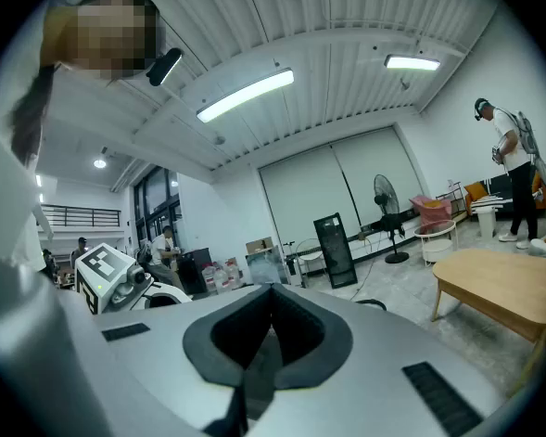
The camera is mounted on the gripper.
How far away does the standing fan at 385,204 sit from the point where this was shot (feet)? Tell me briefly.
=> That's 6.4 ft.
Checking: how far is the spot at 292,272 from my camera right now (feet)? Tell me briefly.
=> Estimated at 7.3 ft.
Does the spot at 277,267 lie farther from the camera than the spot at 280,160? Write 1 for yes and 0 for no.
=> 0
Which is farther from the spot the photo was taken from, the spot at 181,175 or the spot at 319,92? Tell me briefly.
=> Farther: the spot at 181,175
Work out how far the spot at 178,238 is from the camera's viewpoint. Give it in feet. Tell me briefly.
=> Roughly 12.9 ft.
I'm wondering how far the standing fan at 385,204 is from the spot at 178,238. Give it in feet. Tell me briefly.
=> I get 17.6 ft.
